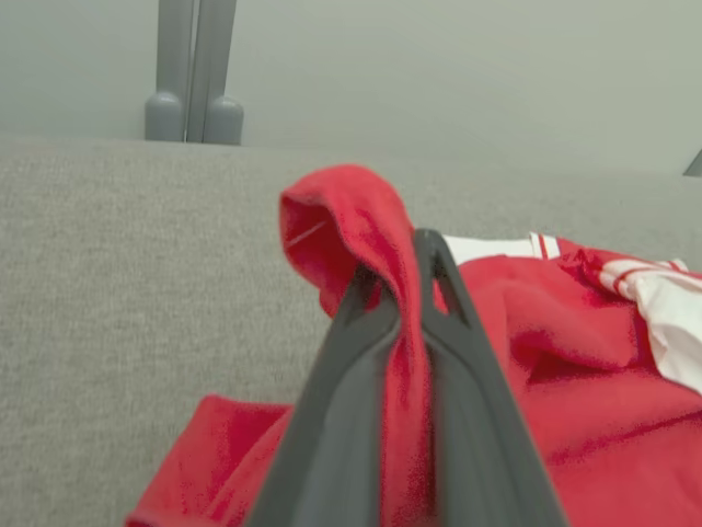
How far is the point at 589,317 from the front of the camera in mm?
232

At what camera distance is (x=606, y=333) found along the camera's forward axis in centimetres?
22.6

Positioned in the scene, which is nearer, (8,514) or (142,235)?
(8,514)

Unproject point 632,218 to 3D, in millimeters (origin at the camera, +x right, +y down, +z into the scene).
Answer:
(211, -33, 386)

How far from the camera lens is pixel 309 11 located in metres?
0.57

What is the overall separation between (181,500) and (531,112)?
764 mm

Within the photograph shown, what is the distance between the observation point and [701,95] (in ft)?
2.89

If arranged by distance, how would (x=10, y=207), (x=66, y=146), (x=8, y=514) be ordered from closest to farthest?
(x=8, y=514) < (x=10, y=207) < (x=66, y=146)

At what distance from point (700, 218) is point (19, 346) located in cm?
47.0

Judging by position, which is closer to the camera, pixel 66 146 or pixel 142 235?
pixel 142 235

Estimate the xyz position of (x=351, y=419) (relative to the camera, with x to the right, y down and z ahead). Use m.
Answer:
(0.000, 0.019, 0.066)

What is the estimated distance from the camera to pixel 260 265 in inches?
9.76

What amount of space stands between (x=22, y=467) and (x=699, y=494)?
22.5 centimetres

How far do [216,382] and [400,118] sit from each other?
58.0cm

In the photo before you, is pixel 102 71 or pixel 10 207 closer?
pixel 10 207

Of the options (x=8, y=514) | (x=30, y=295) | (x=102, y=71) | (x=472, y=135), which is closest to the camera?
(x=8, y=514)

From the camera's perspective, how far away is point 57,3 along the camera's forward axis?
500 mm

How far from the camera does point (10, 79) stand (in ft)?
1.76

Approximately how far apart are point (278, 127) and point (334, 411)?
0.64m

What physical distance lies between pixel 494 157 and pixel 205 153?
0.59m

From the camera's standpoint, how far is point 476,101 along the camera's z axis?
2.400ft

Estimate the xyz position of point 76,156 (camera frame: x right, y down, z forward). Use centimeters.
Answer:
(-14.6, -5.8, 29.0)

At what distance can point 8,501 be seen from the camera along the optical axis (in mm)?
157
